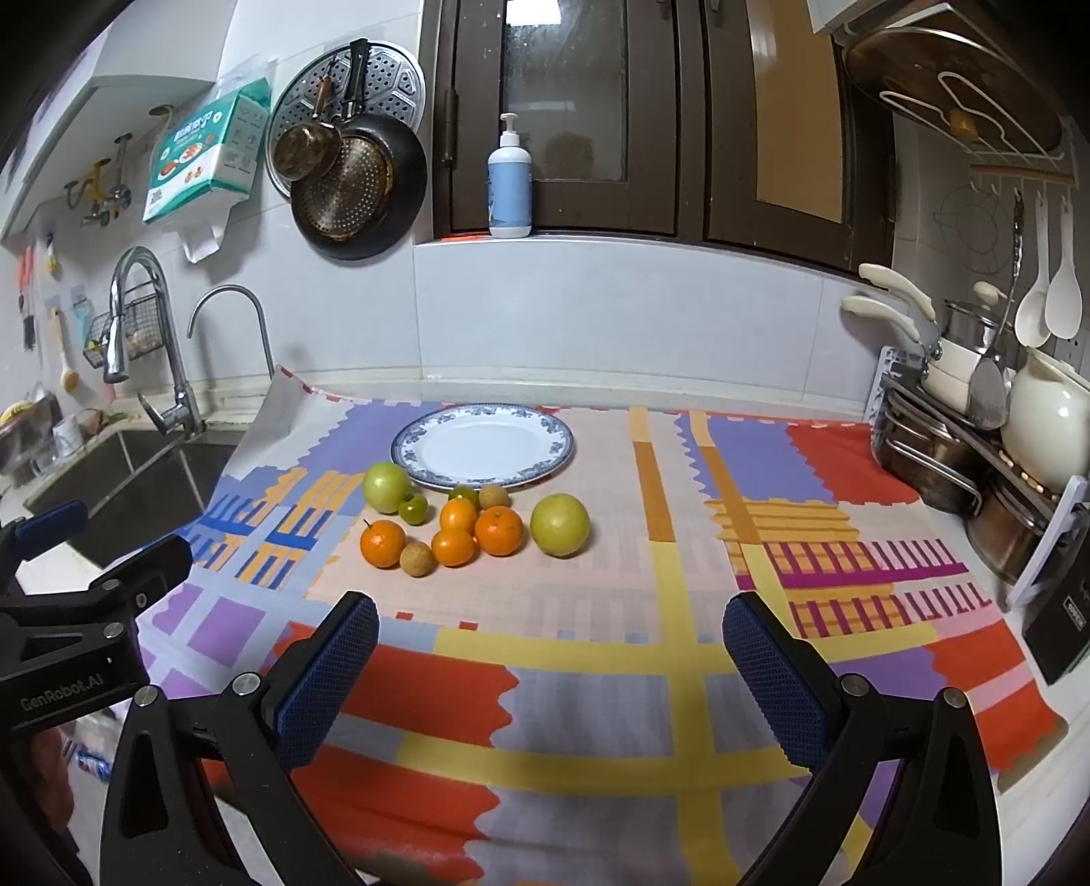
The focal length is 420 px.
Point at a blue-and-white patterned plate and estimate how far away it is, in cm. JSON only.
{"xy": [475, 444], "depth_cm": 51.7}
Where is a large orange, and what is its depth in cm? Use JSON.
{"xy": [452, 546], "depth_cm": 32.6}
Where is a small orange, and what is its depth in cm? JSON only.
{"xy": [497, 530], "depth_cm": 33.7}
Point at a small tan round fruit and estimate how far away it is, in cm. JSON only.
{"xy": [417, 561], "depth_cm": 31.6}
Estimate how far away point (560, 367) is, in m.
0.594
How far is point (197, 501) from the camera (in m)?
0.461
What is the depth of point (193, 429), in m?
0.596
